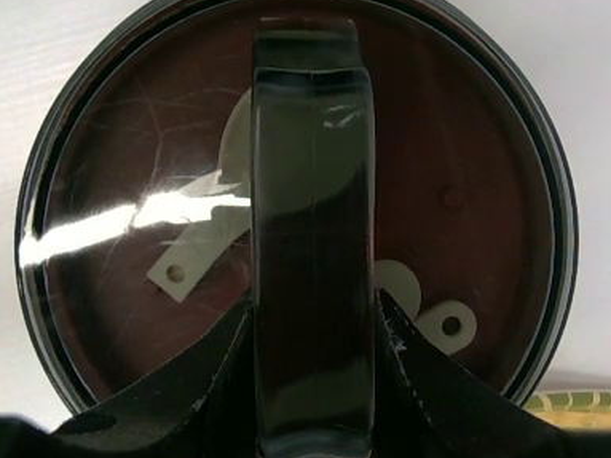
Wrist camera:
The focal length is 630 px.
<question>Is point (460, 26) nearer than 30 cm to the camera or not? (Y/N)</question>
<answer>Y</answer>
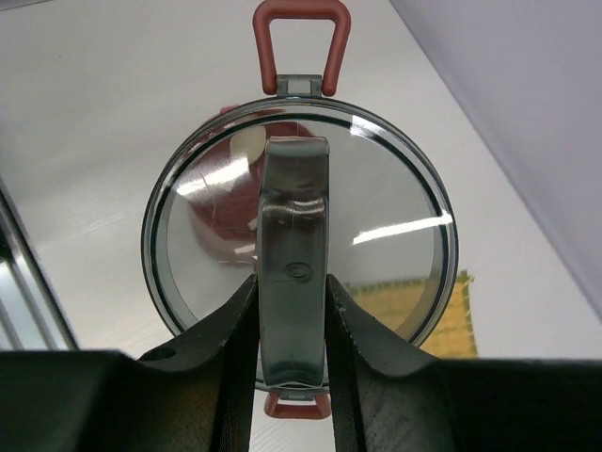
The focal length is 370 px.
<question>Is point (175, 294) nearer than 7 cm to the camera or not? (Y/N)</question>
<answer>N</answer>
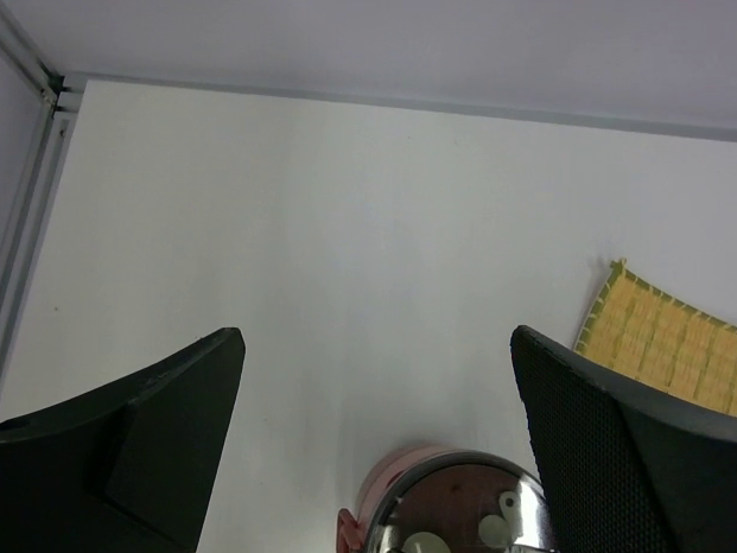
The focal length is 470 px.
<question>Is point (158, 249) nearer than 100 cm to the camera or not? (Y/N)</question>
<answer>Y</answer>
